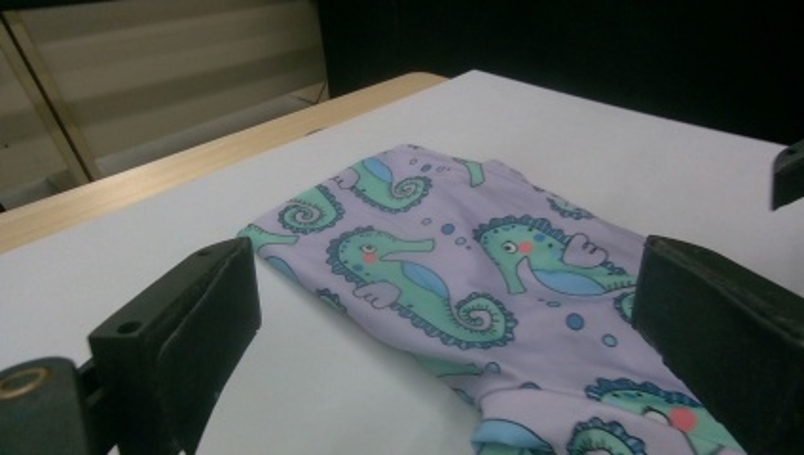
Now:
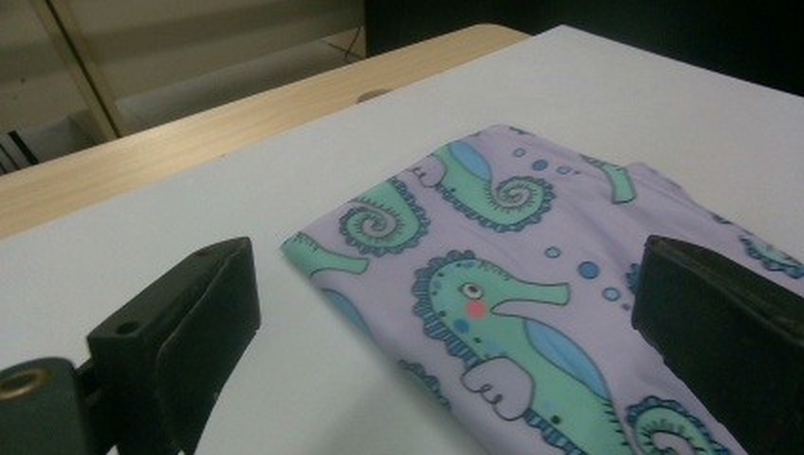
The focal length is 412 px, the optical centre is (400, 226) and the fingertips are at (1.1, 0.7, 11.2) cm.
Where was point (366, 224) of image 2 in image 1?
[298, 215]
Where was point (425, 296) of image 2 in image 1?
[335, 253]
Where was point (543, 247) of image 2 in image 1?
[420, 219]
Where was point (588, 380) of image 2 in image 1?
[437, 290]
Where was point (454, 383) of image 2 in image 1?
[348, 295]
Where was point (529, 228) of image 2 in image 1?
[413, 208]
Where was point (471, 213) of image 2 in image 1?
[375, 203]
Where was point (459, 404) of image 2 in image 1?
[350, 306]
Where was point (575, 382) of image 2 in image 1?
[428, 291]
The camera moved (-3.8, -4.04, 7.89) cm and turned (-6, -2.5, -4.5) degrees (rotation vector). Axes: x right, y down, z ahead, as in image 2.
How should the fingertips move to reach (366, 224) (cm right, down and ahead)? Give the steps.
Match in image 1: (298, 215)
Lens distortion: small
With the camera's turn undone = (298, 215) rotated by (6, 2.5, 4.5) degrees = (319, 165)
Parallax in y = 165 - 224 = -59 px
Pixels from centre = 165 - 226 = -61 px
Depth = (focal length * move down - pixels from centre * move ahead) / parallax = (412 * (-4.04) - (-61) * 7.89) / (-59) = (-1664.48 - (-481.29)) / (-59) = -1183.19 / (-59) = 20.1 cm
Right of the camera = (x - centre x) * depth / focal length = (366 - 400) * 20.1 / 412 = -1.7 cm
Down from the camera = (y - centre y) * depth / focal length = (224 - 226) * 20.1 / 412 = -0.1 cm
Offset = (right, down, depth) - fingertips = (-1.7, -0.1, 20.1) - (1.1, 0.7, 11.2) = (-2.8, -0.8, 8.9) cm
Between the fingers? no
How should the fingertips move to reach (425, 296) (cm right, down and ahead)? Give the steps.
Match in image 1: (335, 253)
Lens distortion: small
With the camera's turn undone = (335, 253) rotated by (6, 2.5, 4.5) degrees = (353, 205)
Parallax in y = 205 - 296 = -91 px
Pixels from centre = 205 - 226 = -21 px
Depth = (focal length * move down - pixels from centre * move ahead) / parallax = (412 * (-4.04) - (-21) * 7.89) / (-91) = (-1664.48 - (-165.69)) / (-91) = -1498.79 / (-91) = 16.5 cm
Right of the camera = (x - centre x) * depth / focal length = (425 - 400) * 16.5 / 412 = 1.0 cm
Down from the camera = (y - centre y) * depth / focal length = (296 - 226) * 16.5 / 412 = 2.8 cm
Offset = (right, down, depth) - fingertips = (1.0, 2.8, 16.5) - (1.1, 0.7, 11.2) = (-0.1, 2.1, 5.3) cm
Between the fingers? no
